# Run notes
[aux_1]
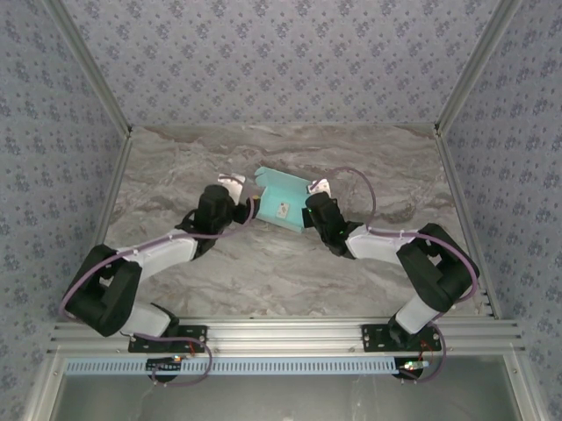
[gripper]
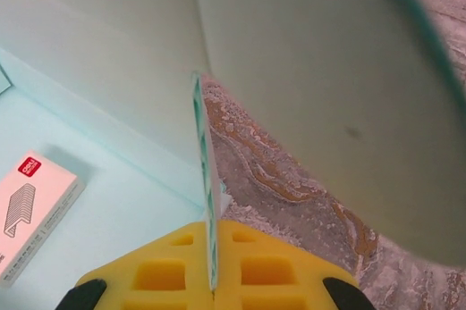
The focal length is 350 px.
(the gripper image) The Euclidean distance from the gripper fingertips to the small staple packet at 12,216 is 0.111 meters.
